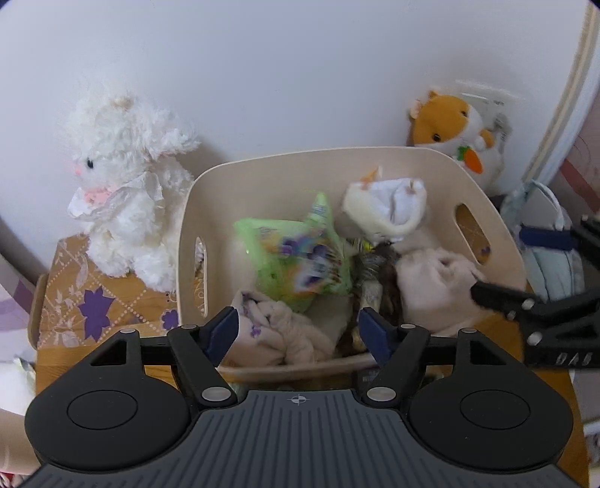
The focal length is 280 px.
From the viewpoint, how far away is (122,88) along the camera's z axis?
235mm

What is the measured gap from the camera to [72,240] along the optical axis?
36.4cm

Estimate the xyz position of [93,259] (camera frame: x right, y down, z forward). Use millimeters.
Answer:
(-260, 17, 286)

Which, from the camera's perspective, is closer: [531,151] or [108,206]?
[108,206]

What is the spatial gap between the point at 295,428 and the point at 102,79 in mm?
358

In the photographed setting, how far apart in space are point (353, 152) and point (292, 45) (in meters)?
0.14

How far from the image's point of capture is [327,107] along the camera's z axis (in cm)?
33.7

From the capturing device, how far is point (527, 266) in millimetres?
395

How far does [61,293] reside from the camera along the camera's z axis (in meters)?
0.31

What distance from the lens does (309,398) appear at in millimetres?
60

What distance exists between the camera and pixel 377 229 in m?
0.29

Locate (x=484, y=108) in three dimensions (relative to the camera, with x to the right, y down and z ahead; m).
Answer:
(0.325, -0.242, 0.369)

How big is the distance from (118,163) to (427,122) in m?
0.38

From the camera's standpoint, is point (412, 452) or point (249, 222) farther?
point (249, 222)

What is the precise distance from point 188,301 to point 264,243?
9.7 centimetres

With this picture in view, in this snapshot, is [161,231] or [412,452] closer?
[412,452]

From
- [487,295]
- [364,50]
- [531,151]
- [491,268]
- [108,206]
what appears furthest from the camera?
[531,151]

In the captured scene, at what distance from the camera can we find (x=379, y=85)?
0.32 metres

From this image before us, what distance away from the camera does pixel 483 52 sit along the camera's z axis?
0.28m

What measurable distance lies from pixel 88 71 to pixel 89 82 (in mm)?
15

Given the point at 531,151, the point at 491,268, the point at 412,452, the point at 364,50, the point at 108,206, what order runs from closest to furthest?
the point at 412,452
the point at 108,206
the point at 491,268
the point at 364,50
the point at 531,151

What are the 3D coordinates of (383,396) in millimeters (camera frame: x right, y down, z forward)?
(21, 37, 59)

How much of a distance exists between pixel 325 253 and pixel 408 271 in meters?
0.08
